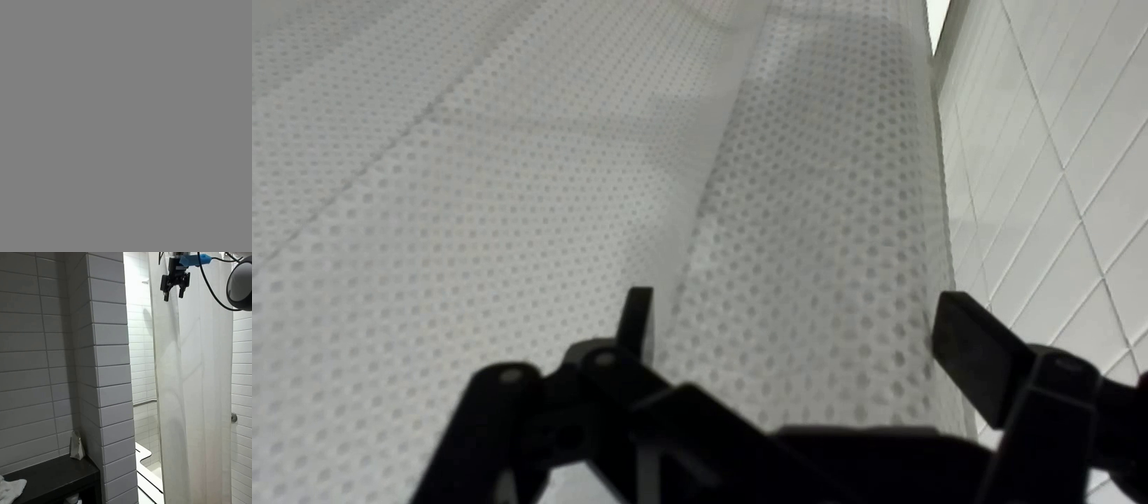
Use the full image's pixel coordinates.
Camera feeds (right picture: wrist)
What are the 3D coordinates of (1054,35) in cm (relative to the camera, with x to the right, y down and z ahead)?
(42.7, -26.2, 62.2)

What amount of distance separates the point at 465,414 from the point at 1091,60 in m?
0.655

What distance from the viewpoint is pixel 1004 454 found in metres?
0.079

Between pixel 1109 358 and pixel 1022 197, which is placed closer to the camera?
pixel 1109 358

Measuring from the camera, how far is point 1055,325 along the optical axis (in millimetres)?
519

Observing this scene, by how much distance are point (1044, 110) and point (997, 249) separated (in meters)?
0.192

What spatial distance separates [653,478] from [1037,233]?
0.633 m

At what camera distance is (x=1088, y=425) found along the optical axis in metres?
0.088

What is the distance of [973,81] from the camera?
0.949 metres

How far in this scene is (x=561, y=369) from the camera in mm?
119

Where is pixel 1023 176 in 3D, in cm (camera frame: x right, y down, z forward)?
(41.0, -9.7, 65.3)

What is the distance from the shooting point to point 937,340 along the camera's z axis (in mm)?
159

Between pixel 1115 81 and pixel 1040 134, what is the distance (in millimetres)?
147

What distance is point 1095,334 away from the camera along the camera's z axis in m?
0.447

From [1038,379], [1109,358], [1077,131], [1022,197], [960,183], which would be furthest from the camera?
[960,183]

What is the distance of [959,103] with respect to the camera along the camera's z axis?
1021mm

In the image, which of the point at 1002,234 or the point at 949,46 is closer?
the point at 1002,234

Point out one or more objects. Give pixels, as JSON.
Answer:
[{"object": "white curtain", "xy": [799, 244]}]
